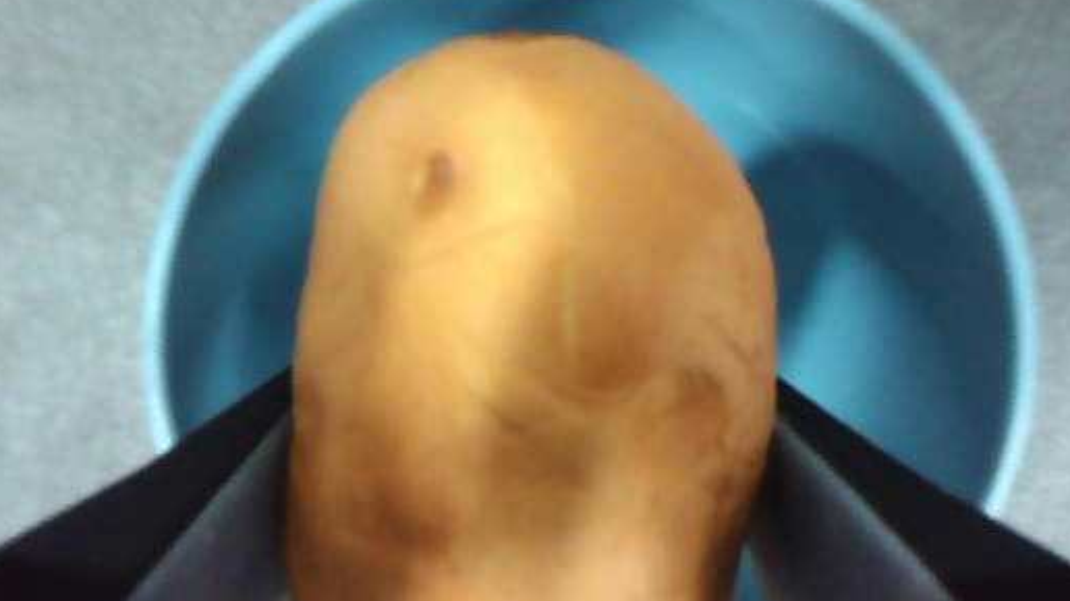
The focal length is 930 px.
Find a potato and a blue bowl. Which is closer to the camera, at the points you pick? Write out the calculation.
Potato: at (533, 384), depth ≈ 8.1 cm
Blue bowl: at (898, 243), depth ≈ 14.5 cm
Compare the depths: 8.1 < 14.5
Closer to the camera: potato
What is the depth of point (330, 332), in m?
0.093
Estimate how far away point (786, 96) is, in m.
0.152
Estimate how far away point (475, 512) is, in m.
0.082
